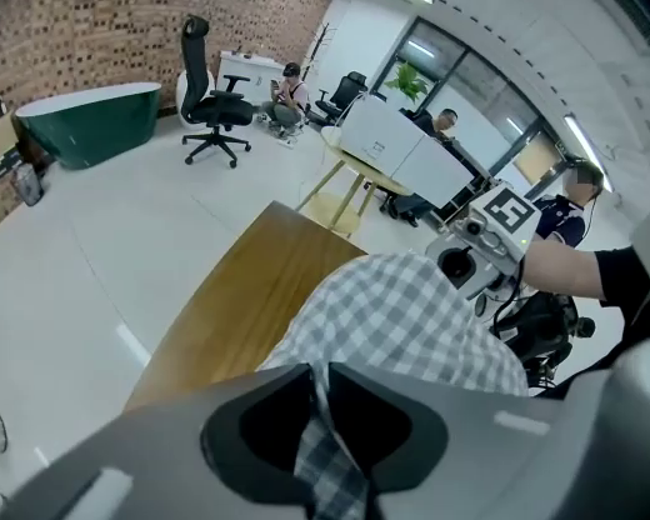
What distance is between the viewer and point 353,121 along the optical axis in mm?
712

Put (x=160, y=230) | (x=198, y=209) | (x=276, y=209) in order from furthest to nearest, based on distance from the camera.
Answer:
(x=198, y=209), (x=160, y=230), (x=276, y=209)

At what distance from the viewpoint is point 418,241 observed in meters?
1.932

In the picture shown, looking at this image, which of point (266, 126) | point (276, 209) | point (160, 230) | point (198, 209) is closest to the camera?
point (276, 209)

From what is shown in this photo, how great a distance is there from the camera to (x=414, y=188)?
857 mm

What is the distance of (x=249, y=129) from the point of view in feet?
5.819

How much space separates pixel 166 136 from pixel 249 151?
80.3 centimetres

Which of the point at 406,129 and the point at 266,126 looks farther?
the point at 266,126

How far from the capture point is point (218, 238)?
39.82 inches

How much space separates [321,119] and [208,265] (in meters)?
2.840

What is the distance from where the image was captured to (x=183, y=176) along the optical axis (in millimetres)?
1115

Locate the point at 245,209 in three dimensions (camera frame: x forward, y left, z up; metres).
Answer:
(1.203, 0.533, 0.349)

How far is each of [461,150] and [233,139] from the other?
9.170ft

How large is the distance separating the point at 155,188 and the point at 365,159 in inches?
52.42

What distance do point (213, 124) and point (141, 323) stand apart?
1470mm

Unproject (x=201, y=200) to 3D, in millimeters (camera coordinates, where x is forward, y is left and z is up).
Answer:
(1090, 807, 406)

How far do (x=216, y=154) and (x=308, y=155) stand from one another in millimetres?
950

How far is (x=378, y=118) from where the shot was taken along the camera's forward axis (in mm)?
668

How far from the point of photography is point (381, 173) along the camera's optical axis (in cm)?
84.3

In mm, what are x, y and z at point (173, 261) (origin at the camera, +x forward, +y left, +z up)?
(829, 800, 2)

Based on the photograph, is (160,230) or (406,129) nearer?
(406,129)

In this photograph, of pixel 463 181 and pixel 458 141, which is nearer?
pixel 463 181

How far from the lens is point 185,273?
833mm
